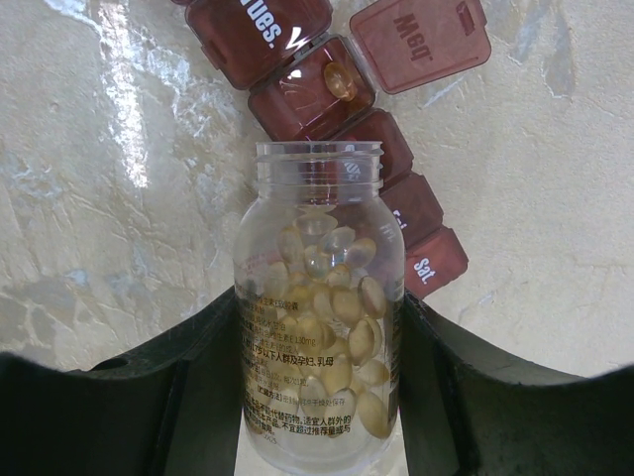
| which farther point (586,449) or point (267,55) | Point (267,55). |
| point (200,215) depth value | 6.5 in. |
| more remote of point (561,115) and point (327,177) | Point (561,115). |
| distance from point (327,450) to point (138,190) | 4.7 in. |
| point (138,190) depth estimate | 6.2 in. |
| depth reading for point (327,450) | 4.2 in. |
